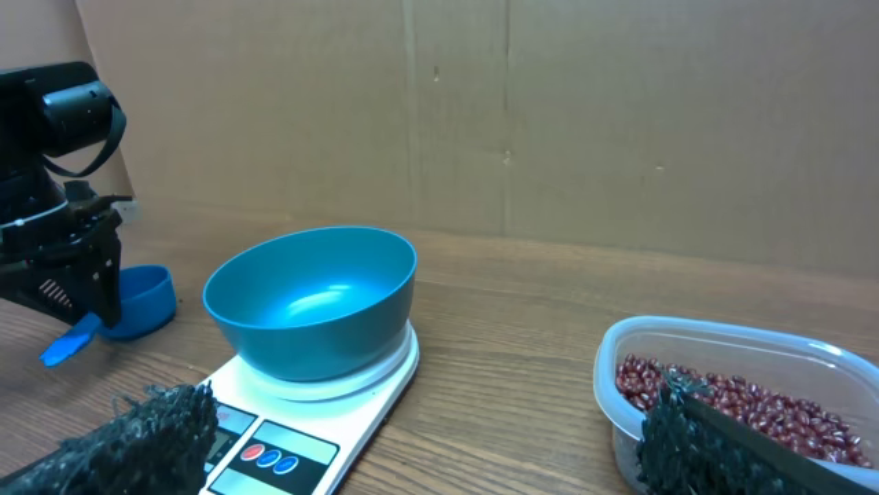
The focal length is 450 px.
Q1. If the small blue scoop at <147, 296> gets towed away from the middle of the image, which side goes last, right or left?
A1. Right

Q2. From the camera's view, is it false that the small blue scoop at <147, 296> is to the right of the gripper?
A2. Yes

